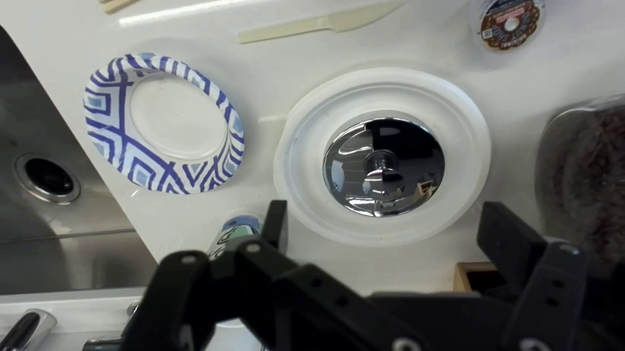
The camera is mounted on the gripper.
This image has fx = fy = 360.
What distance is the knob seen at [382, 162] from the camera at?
It's 38.0cm away.
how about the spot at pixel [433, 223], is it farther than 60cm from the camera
no
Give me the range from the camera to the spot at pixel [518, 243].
12.9cm, roughly.
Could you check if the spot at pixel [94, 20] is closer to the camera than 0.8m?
yes
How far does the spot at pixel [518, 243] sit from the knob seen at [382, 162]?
Approximately 25.4cm.
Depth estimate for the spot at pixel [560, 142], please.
Depth: 31.3cm.
